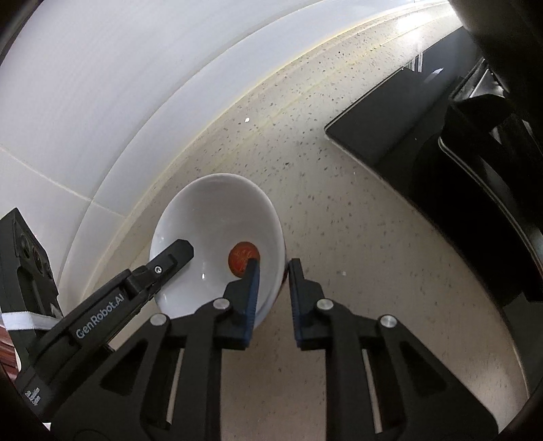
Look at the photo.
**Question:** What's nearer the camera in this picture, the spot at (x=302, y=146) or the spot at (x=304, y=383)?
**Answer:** the spot at (x=304, y=383)

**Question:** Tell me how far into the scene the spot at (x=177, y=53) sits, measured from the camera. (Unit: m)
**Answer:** ~0.122 meters

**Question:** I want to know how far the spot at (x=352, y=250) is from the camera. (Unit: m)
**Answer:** ~0.137 meters

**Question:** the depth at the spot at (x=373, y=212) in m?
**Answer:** ~0.139 meters

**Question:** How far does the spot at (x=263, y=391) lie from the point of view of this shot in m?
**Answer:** ~0.124 meters

